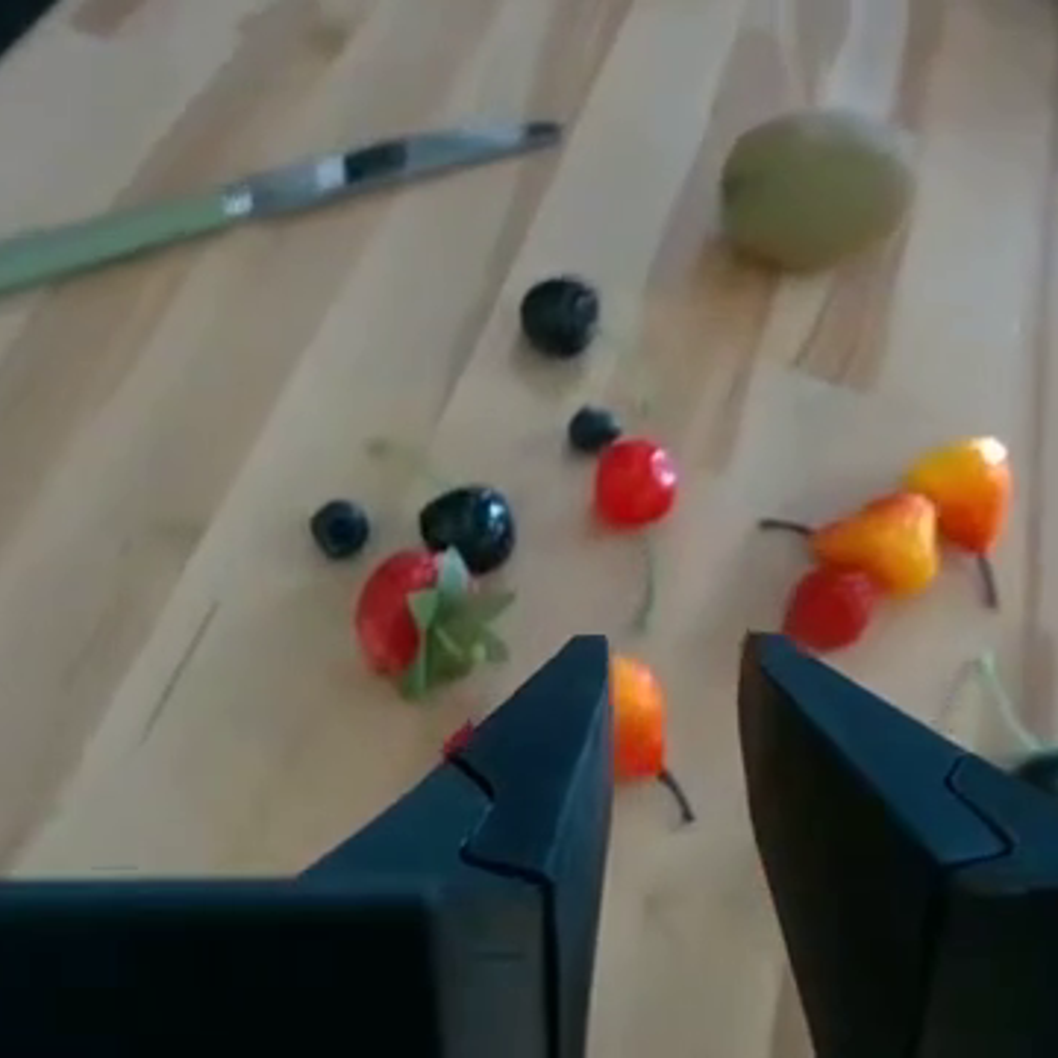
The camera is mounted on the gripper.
For my lab report, what is the width of the dark berry at (559,312) (metres)?
Answer: 0.023 m
Distance from the strawberry at (427,612) to the dark berry at (559,312) (metres)?
Answer: 0.110 m
From the camera's point of view, which is nearer: the strawberry at (427,612) or the dark berry at (559,312)?
Answer: the strawberry
